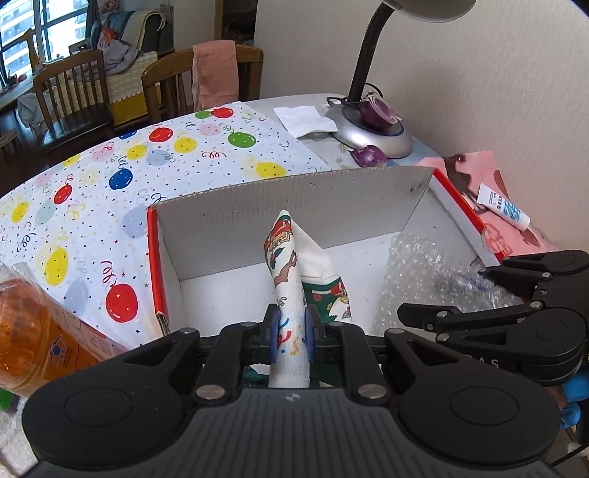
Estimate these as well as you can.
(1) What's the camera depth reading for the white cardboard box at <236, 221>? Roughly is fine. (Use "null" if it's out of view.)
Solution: 225 millimetres
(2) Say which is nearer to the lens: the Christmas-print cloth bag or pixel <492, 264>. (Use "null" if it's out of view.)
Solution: the Christmas-print cloth bag
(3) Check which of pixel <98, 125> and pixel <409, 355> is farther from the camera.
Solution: pixel <98, 125>
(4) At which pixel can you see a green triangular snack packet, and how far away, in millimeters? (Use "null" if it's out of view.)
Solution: null
